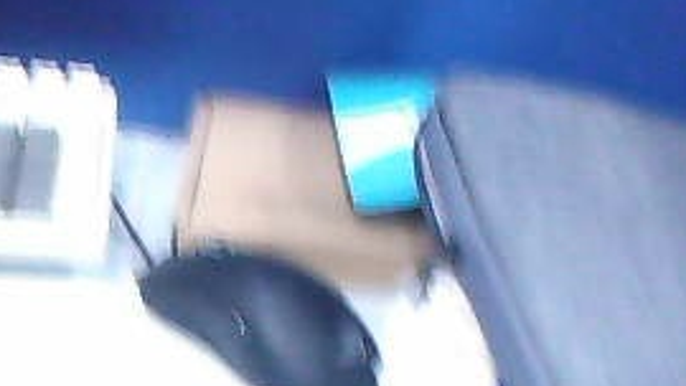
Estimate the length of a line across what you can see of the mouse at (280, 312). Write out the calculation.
Physical size ≈ 5.5 cm
Opposite edges: (236, 373), (310, 273)
Size in the image = √((310 - 236)² + (373 - 273)²) = 124 px
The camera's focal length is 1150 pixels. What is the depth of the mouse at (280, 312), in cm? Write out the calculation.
Depth = focal length · physical size / size in the image = 1150 · 5.5 / 124 = 51.0 cm
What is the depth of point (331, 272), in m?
0.54
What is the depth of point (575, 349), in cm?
36.1
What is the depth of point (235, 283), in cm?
49.0
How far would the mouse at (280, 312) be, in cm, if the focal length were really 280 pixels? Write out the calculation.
Depth = focal length · physical size / size in the image = 280 · 5.5 / 124 = 12.4 cm
